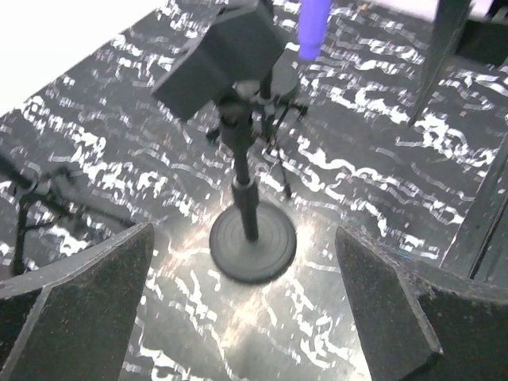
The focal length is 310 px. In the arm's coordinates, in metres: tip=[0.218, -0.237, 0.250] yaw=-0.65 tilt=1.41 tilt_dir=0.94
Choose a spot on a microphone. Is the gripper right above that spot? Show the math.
Microphone: at (314, 25)
Going straight down, the gripper lands at: (259, 315)
Gap right in the picture ≈ 0.069 m
Gap up in the picture ≈ 0.266 m
Picture right, in the arm's axes = (cos(yaw), sin(yaw)) = (cos(-0.65), sin(-0.65)) = (0.796, -0.605)
Picture up, in the arm's axes = (-sin(yaw), cos(yaw)) = (0.605, 0.796)
Move = gap right × picture right + gap up × picture up = 0.069 × (0.796, -0.605) + 0.266 × (0.605, 0.796) = (0.216, 0.170) m
Goal = tip + move = (0.218, -0.237) + (0.216, 0.170) = (0.434, -0.067) m
Length of the move = √(0.216² + 0.170²) = 0.275 m
Lined up (within 0.02 m)? 0.275 ≥ 0.02, so no
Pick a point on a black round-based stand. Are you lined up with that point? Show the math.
Black round-based stand: at (259, 261)
Going straight down, the gripper lands at: (259, 315)
Gap right in the picture ≈ 0.002 m
Gap up in the picture ≈ 0.060 m
Picture right, in the arm's axes = (cos(yaw), sin(yaw)) = (cos(-0.65), sin(-0.65)) = (0.796, -0.605)
Picture up, in the arm's axes = (-sin(yaw), cos(yaw)) = (0.605, 0.796)
Move = gap right × picture right + gap up × picture up = 0.002 × (0.796, -0.605) + 0.060 × (0.605, 0.796) = (0.038, 0.047) m
Goal = tip + move = (0.218, -0.237) + (0.038, 0.047) = (0.256, -0.190) m
Length of the move = √(0.038² + 0.047²) = 0.060 m
Lined up (within 0.02 m)? 0.060 ≥ 0.02, so no
